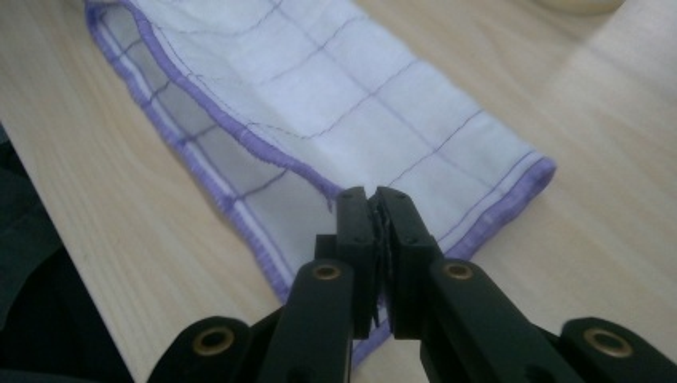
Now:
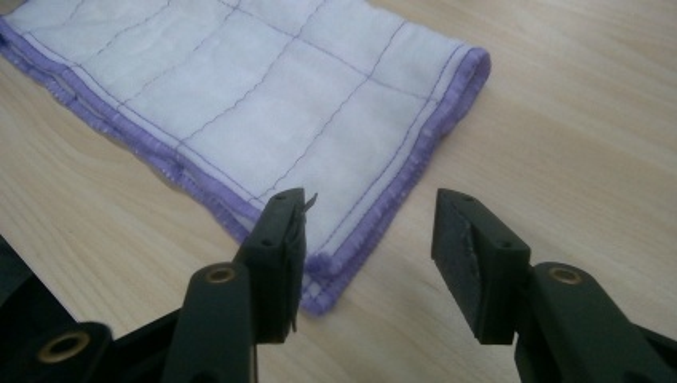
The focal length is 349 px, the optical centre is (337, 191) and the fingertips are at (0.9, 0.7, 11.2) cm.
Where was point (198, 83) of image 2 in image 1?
[272, 107]
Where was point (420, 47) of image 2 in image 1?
[494, 139]
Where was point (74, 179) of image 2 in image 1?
[131, 188]
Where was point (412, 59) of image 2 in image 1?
[484, 148]
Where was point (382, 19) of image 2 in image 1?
[460, 101]
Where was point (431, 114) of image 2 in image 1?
[495, 203]
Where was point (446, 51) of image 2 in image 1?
[519, 152]
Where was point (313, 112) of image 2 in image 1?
[374, 173]
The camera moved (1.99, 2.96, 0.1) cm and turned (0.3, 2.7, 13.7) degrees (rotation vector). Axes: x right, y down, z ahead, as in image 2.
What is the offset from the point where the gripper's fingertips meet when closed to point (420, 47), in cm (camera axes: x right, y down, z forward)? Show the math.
Same point in image 1: (494, 139)
Lens distortion: small
With the camera's turn undone = (494, 139) rotated by (-0.3, -2.7, -13.7) degrees = (459, 109)
Disparity in y = 109 - 47 = 62 px
Pixels from centre = 109 - 191 = -82 px
Depth = (focal length · move down - pixels from centre · move ahead) / disparity = (349 · 2.96 - (-82) · 0.1) / 62 = (1033.04 - (-8.2)) / 62 = 1041.24 / 62 = 16.8 cm
Right of the camera = (x - centre x) · depth / focal length = (420 - 337) · 16.8 / 349 = 4.0 cm
Down from the camera = (y - centre y) · depth / focal length = (47 - 191) · 16.8 / 349 = -6.9 cm
Offset = (right, down, depth) - fingertips = (4.0, -6.9, 16.8) - (0.9, 0.7, 11.2) = (3.1, -7.6, 5.6) cm
Would the fingertips close on that exact spot? no
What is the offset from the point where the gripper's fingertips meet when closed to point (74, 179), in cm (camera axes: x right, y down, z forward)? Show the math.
Same point in image 1: (131, 188)
Lens distortion: small
With the camera's turn undone = (131, 188) rotated by (-0.3, -2.7, -13.7) degrees = (114, 242)
Disparity in y = 242 - 179 = 63 px
Pixels from centre = 242 - 191 = 51 px
Depth = (focal length · move down - pixels from centre · move ahead) / disparity = (349 · 2.96 - 51 · 0.1) / 63 = (1033.04 - 5.1) / 63 = 1027.94 / 63 = 16.3 cm
Right of the camera ≈ -12.5 cm
Down from the camera ≈ -0.6 cm
Offset = (right, down, depth) - fingertips = (-12.5, -0.6, 16.3) - (0.9, 0.7, 11.2) = (-13.4, -1.3, 5.1) cm
Would the fingertips close on that exact spot? no
